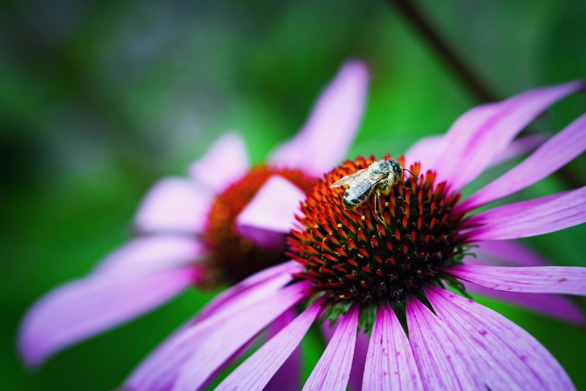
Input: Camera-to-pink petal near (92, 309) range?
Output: 0.159 metres.
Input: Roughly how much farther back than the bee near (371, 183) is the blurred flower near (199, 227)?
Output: 0.057 metres.
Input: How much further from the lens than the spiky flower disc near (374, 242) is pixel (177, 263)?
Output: 0.059 metres.
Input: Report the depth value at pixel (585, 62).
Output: 0.142 metres.
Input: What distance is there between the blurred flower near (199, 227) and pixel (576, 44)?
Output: 0.090 metres.
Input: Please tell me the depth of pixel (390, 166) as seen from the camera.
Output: 0.131 metres.
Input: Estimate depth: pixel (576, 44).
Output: 0.142 metres.
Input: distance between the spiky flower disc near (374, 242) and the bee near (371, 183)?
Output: 0.009 metres.
